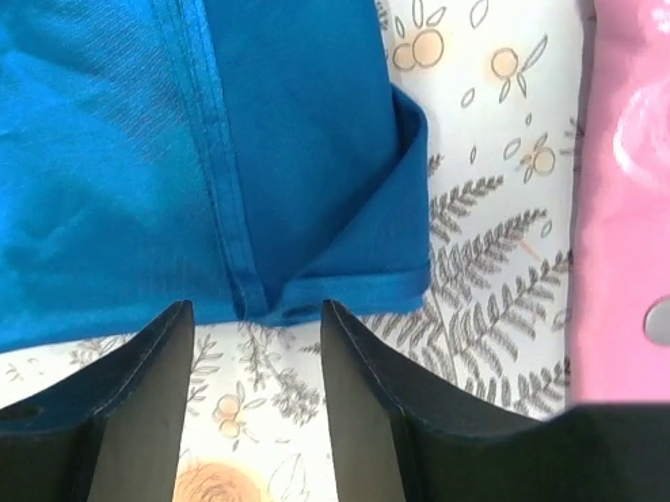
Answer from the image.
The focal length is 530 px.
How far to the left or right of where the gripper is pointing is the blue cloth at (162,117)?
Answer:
left by 3.4 centimeters
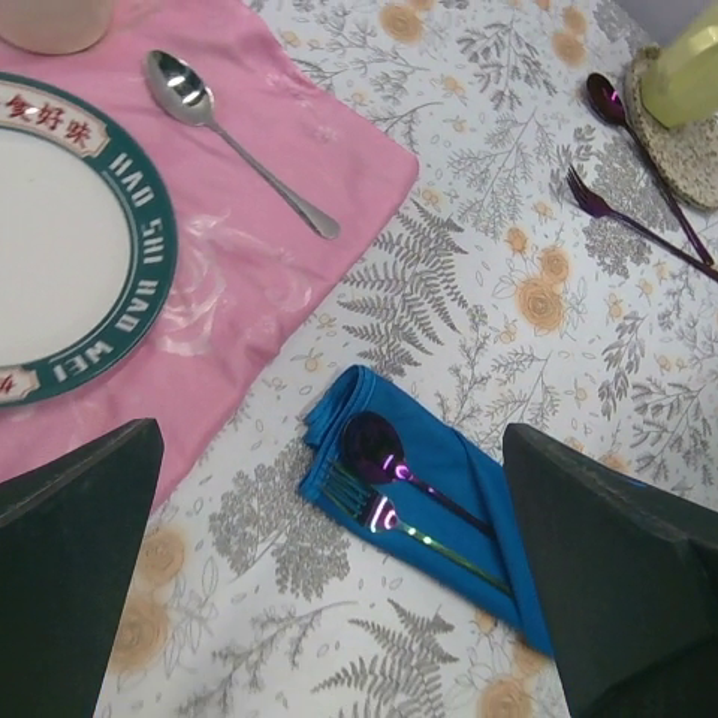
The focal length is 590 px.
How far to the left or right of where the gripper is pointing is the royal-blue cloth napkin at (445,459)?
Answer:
right by 7.1 centimeters
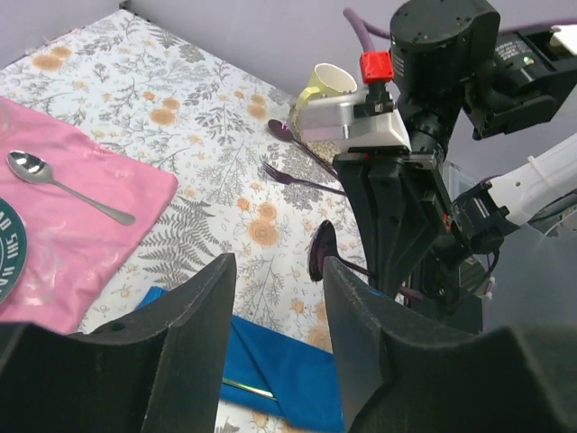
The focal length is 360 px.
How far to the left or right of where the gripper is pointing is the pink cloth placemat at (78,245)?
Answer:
left by 23.2 centimeters
